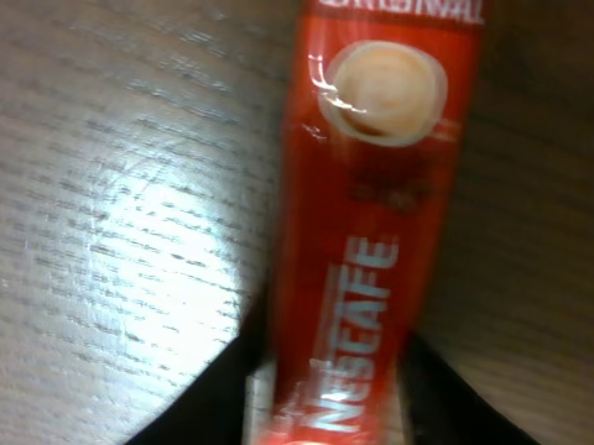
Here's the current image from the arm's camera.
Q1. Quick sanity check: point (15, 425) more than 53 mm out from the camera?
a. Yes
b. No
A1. a

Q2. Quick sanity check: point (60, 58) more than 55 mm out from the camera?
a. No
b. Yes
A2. b

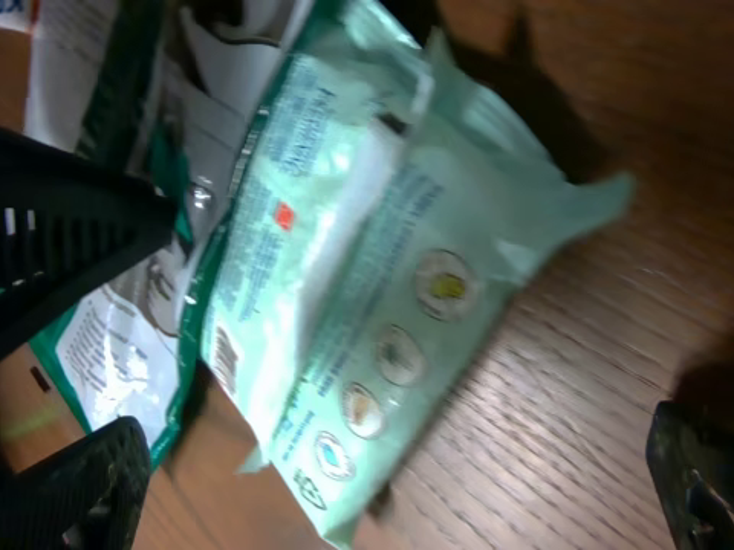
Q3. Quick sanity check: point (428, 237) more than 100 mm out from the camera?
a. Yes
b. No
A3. b

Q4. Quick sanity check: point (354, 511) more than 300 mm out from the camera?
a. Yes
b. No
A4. b

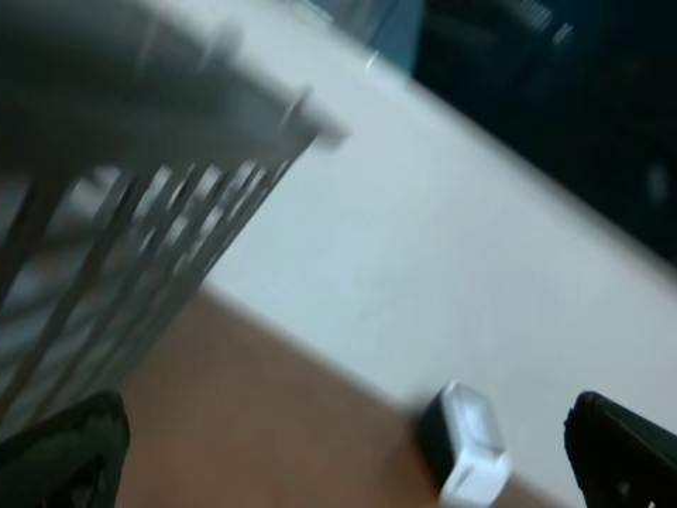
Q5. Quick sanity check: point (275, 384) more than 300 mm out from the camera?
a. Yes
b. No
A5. a

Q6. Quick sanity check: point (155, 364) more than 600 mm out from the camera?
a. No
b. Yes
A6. a

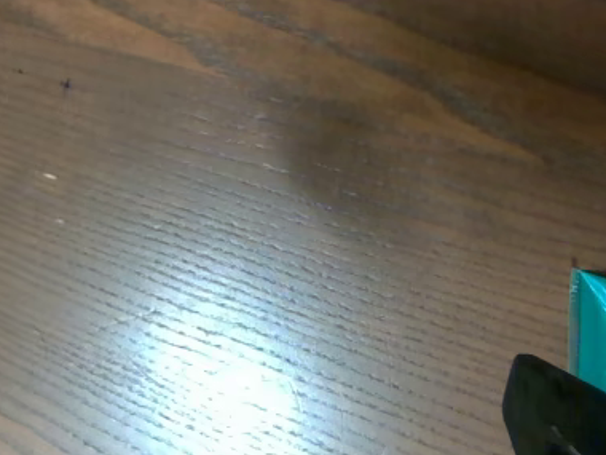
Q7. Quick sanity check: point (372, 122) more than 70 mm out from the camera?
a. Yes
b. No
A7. a

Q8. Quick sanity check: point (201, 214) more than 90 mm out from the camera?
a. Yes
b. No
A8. a

